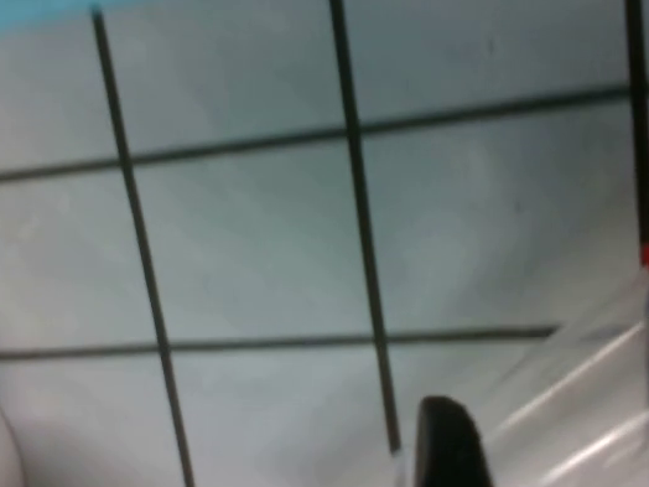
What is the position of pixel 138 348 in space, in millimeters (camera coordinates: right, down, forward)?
(-51, 29, 201)

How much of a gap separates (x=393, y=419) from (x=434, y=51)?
8.7 centimetres

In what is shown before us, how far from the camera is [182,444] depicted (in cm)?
20.3

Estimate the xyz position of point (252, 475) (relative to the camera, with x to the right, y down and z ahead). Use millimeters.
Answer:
(-19, 61, 197)

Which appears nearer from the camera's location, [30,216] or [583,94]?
[583,94]

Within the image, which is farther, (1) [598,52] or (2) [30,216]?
(2) [30,216]

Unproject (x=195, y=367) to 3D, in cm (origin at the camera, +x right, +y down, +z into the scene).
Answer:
(-3.4, 3.3, 19.6)

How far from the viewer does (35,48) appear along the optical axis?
0.189 m

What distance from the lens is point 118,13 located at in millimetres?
180

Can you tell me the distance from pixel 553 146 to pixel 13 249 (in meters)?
0.145

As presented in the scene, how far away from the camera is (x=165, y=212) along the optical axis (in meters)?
0.188

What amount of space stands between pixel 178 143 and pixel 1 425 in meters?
0.108

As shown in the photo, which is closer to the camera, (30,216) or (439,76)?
(439,76)

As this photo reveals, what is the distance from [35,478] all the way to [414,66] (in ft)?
0.539

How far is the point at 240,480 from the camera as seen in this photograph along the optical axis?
19.9 cm

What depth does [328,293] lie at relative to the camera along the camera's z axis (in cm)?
17.9

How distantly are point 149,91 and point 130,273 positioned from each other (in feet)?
0.159

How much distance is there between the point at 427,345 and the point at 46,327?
4.26 inches

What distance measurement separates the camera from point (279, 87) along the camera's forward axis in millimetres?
170

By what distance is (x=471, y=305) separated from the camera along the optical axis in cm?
16.8

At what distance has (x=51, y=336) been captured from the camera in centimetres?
20.9
